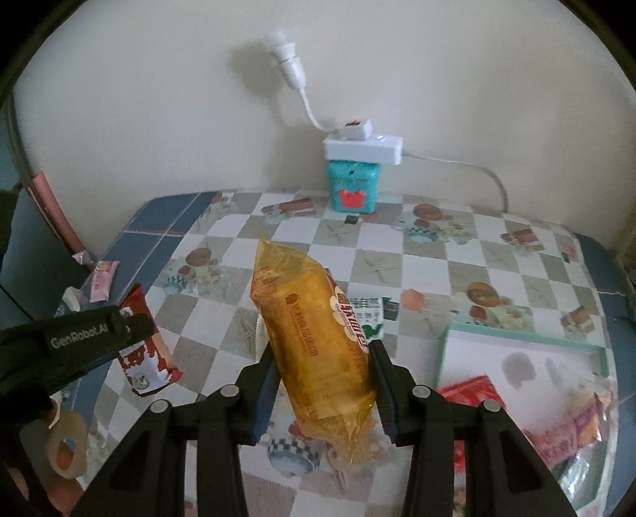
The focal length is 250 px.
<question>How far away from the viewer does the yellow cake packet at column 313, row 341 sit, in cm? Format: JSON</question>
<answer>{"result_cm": 10.0}</answer>
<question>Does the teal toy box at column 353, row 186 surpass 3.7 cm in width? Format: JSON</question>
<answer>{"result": true}</answer>
